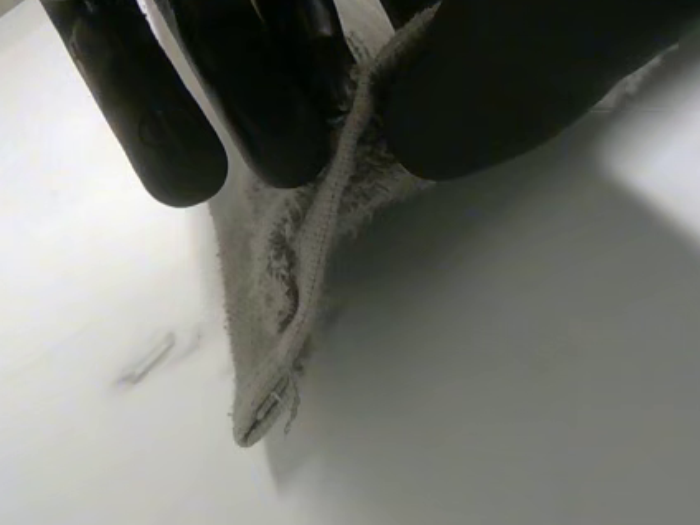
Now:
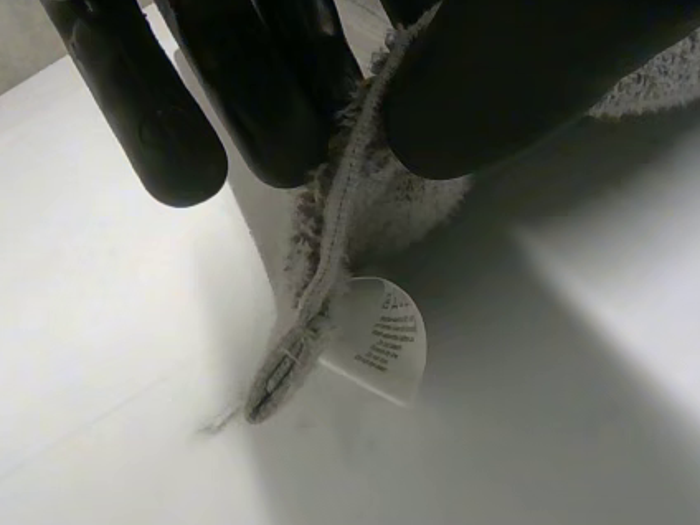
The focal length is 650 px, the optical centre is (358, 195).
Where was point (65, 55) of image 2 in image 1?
out of view
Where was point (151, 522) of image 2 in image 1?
[68, 477]
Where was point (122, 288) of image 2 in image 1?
[63, 227]
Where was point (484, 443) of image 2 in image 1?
[427, 380]
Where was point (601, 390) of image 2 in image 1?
[563, 315]
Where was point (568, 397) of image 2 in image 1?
[525, 324]
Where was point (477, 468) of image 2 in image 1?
[418, 409]
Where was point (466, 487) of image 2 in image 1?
[404, 432]
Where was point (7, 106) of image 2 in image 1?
out of view
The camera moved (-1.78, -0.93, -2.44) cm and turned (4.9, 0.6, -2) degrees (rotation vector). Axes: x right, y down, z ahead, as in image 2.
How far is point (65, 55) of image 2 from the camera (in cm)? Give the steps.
Same point in image 1: out of view, so can't triangulate
Estimated depth ~ 66.3 cm
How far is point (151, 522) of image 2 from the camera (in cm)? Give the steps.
Same point in image 1: (68, 477)
Lens distortion: small
With the camera's turn undone = (68, 477) rotated by (-4.9, -0.6, 2) degrees = (36, 536)
Shift in x = 36 - 151 = -115 px
Pixels from centre = 36 - 358 = -322 px
Depth = (focal length * move right - pixels from centre * move ahead) / shift = (650 * (-1.78) - (-322) * (-2.44)) / (-115) = (-1157 - 785.68) / (-115) = -1942.68 / (-115) = 16.9 cm
